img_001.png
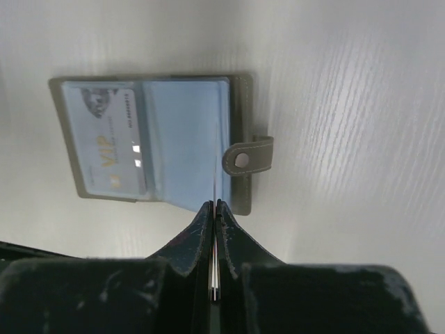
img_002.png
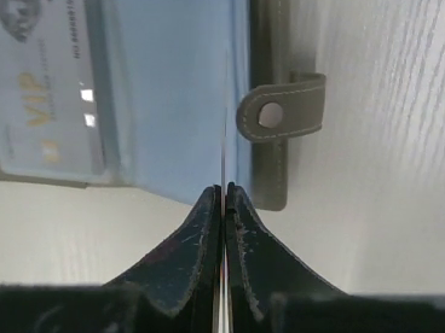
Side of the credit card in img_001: left.
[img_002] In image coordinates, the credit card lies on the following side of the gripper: left.
